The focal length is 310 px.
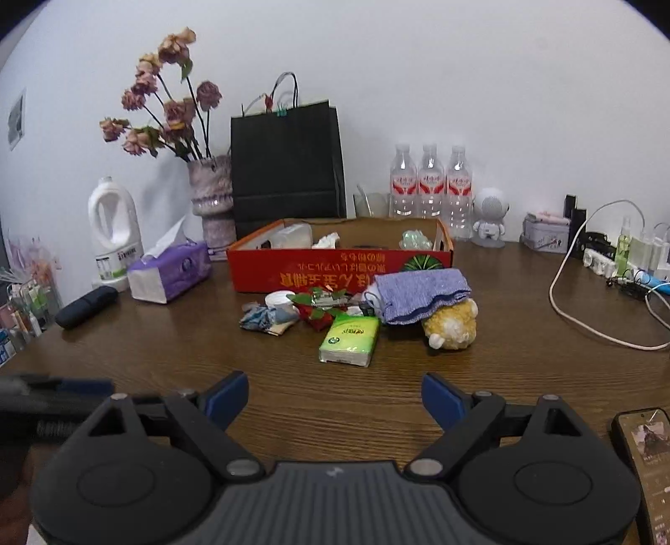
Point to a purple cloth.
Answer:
(421,293)

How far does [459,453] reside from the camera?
6.0 cm

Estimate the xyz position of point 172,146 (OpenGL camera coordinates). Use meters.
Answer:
(-0.419, 0.397, -0.645)

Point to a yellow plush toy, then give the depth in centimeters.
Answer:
[452, 327], 27.8 centimeters

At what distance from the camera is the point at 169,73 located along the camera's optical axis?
66.3 centimetres

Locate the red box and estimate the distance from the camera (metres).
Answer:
[339, 268], 0.411 metres

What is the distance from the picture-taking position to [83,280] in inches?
46.01

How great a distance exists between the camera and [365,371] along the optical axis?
285 millimetres

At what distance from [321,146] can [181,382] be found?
528mm

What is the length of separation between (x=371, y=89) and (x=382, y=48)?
0.380 feet

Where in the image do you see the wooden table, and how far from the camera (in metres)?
(335, 398), 0.256 metres

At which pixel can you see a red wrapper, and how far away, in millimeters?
[319, 321], 351 millimeters

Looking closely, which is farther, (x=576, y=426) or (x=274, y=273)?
(x=274, y=273)

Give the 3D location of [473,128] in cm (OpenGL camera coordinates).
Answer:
(31.6, 39.8, -58.7)

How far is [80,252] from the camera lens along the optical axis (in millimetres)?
1099

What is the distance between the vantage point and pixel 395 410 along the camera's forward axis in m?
0.236

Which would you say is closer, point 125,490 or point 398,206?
point 125,490

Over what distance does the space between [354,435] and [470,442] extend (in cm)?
16.7

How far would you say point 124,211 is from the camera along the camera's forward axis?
1.706ft

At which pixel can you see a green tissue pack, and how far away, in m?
[349, 338], 0.300 m

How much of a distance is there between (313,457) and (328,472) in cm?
16.4

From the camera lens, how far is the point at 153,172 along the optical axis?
0.834 meters

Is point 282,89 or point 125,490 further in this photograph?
point 282,89
